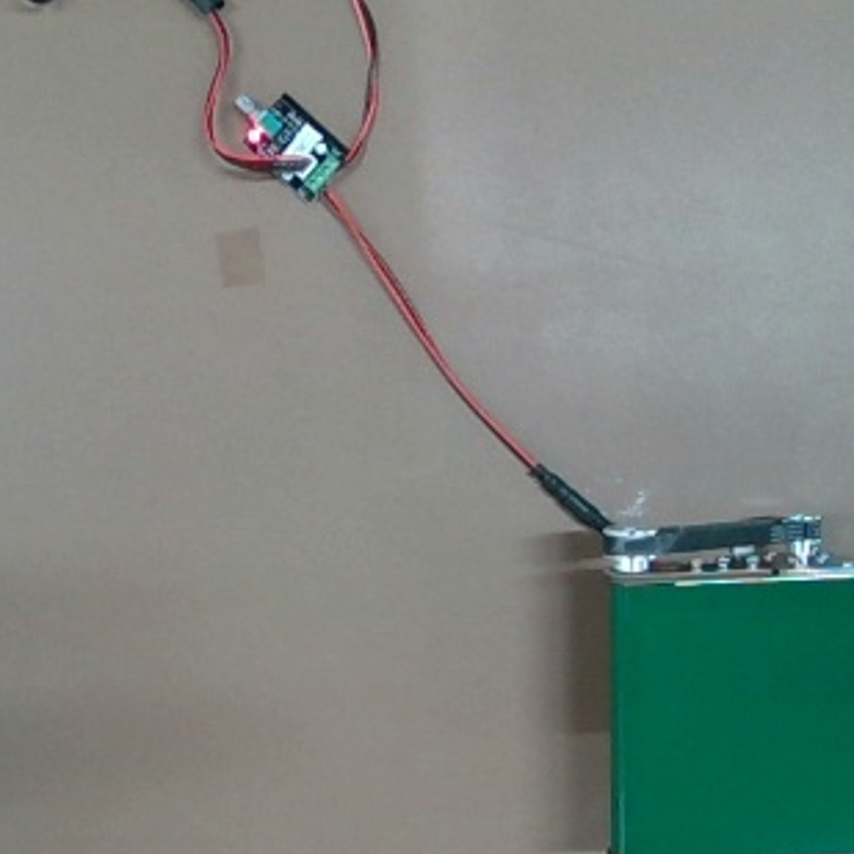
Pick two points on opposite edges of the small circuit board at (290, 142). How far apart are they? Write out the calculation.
True span ≈ 6.5 cm
Opposite edges: (240, 98), (332, 179)
Apparent span = √((332 − 240)² + (179 − 98)²) = 123 px
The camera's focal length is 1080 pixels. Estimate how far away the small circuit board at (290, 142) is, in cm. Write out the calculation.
Distance from the camera = focal length × true span / apparent span = 1080 × 6.5 / 123 = 57.1 cm
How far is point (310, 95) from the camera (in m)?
0.576
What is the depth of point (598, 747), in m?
0.622
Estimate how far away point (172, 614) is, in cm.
61.2
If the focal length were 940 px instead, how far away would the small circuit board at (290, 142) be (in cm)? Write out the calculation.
Distance from the camera = focal length × true span / apparent span = 940 × 6.5 / 123 = 49.7 cm
